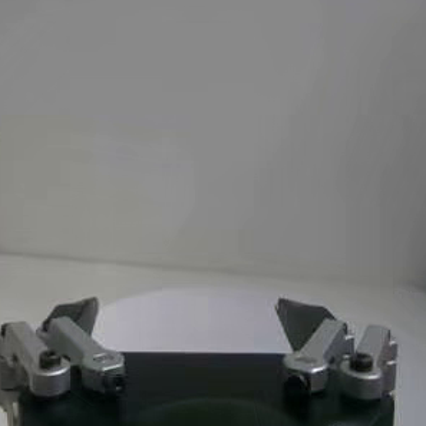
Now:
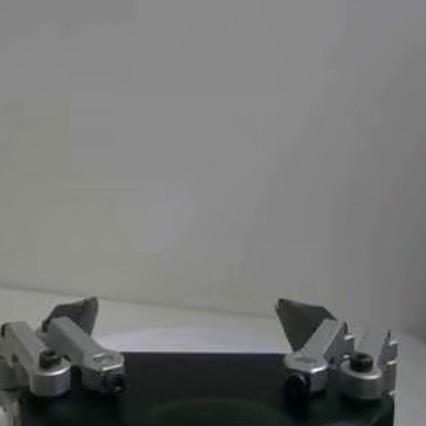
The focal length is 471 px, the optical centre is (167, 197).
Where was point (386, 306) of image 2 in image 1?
[393, 263]
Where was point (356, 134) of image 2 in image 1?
[364, 94]
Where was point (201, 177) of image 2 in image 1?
[210, 142]
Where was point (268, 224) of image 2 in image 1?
[277, 187]
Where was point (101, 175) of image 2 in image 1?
[110, 143]
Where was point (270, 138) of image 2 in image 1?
[278, 101]
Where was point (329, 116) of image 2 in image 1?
[336, 78]
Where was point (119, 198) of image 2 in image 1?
[129, 165]
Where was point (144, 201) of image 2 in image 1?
[153, 167]
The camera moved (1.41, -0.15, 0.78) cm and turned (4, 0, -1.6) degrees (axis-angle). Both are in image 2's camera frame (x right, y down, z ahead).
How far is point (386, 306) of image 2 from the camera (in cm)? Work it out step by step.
In image 1: (393, 263)
Lens distortion: small
With the camera's turn undone = (393, 263) rotated by (-4, 0, 1.6) degrees = (393, 303)
Disparity in x = 393 - 386 = 7 px, too small to triangulate
Depth by eye ≈ 67.2 cm
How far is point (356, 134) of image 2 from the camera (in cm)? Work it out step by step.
In image 1: (364, 94)
Lens distortion: small
With the camera's turn undone = (364, 94) rotated by (-4, 0, 1.6) degrees = (364, 133)
Disparity in x = 364 - 356 = 8 px, too small to triangulate
Depth by eye ≈ 65.4 cm
